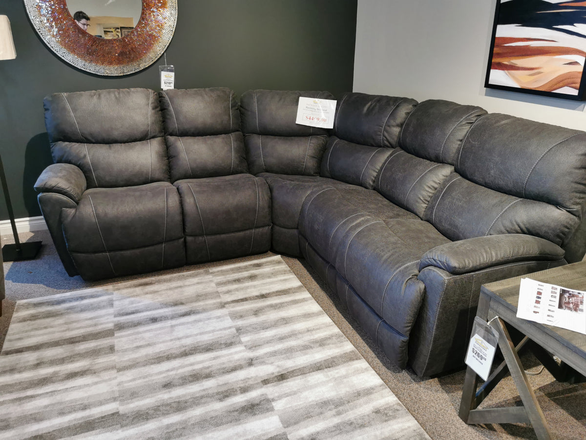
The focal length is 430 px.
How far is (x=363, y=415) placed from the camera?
1.72m

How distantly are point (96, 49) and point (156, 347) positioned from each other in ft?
7.59

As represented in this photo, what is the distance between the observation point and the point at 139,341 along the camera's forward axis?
2.15 metres

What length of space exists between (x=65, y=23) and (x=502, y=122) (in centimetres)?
295

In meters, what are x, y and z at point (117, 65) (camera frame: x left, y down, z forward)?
(1.33, -1.17, 3.30)

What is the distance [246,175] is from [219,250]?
61cm

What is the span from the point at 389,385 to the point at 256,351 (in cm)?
63

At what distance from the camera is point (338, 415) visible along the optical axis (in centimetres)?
172

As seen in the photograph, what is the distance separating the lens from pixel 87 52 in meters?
3.20

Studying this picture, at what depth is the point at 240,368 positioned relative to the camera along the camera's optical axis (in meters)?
1.97

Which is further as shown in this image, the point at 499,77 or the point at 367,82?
the point at 367,82

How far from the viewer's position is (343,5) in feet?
12.4

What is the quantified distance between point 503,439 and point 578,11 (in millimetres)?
1956

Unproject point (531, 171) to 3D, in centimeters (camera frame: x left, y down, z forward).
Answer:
(-108, -22, 197)

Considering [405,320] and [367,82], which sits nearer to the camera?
[405,320]

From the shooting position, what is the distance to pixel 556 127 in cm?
201

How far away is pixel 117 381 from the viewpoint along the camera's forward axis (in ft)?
6.23

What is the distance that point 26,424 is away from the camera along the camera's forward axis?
66.4 inches

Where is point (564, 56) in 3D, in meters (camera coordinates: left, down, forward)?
(-1.36, -0.82, 2.18)

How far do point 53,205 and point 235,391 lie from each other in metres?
1.49

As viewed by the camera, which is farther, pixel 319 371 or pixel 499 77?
pixel 499 77

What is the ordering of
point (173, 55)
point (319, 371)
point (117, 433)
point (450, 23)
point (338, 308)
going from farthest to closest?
point (173, 55)
point (450, 23)
point (338, 308)
point (319, 371)
point (117, 433)

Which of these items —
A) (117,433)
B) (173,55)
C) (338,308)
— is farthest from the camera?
(173,55)
